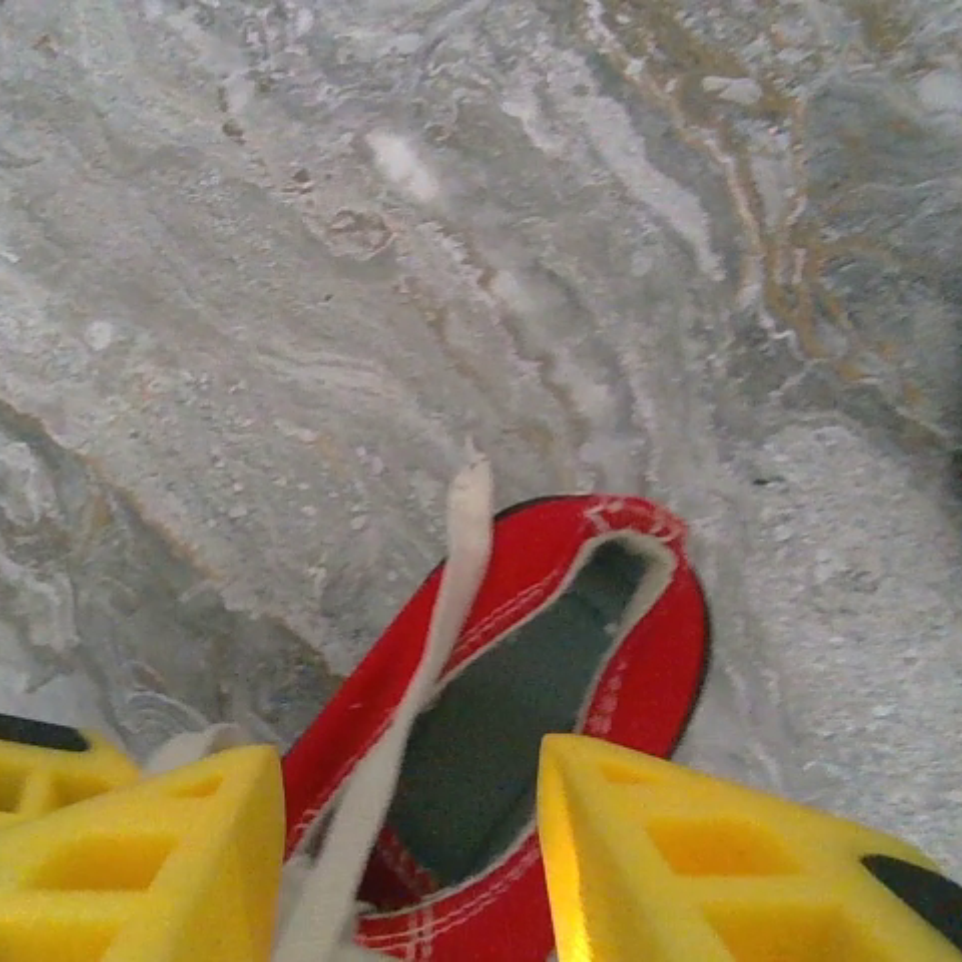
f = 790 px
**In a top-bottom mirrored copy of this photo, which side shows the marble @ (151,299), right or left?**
Left.

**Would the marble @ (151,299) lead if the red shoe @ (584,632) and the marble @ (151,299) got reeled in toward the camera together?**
No.

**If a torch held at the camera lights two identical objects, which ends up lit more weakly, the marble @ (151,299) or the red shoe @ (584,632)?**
The marble.

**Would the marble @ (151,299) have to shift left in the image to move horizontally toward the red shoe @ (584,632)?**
No.

